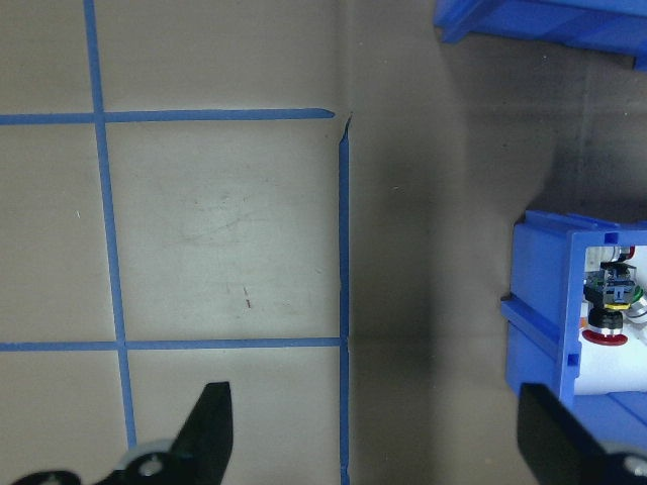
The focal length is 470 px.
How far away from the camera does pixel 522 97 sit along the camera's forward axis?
456 mm

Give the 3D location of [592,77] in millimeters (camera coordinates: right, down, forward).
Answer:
(257, -161, 453)

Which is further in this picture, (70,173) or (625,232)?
(70,173)

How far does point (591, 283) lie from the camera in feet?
1.513

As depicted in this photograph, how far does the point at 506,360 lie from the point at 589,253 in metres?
0.141

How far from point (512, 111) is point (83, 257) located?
0.457 metres

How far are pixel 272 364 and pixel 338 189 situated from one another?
0.659 ft

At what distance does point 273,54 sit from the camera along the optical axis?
449mm

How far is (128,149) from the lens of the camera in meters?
0.464

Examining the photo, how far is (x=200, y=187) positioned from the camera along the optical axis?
0.471 metres

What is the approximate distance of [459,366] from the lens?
50.6cm

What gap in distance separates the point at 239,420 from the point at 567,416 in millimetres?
455

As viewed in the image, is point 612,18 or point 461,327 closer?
point 612,18

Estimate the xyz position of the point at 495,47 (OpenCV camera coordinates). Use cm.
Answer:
(16.1, -18.7, 44.8)

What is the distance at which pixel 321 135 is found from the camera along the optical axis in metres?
0.462

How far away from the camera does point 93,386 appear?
509 mm

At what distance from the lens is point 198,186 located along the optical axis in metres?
0.471

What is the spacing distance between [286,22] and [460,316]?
1.125 ft

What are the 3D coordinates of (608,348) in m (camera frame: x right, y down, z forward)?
(0.297, 0.112, 0.495)

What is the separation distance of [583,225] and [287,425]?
0.360m
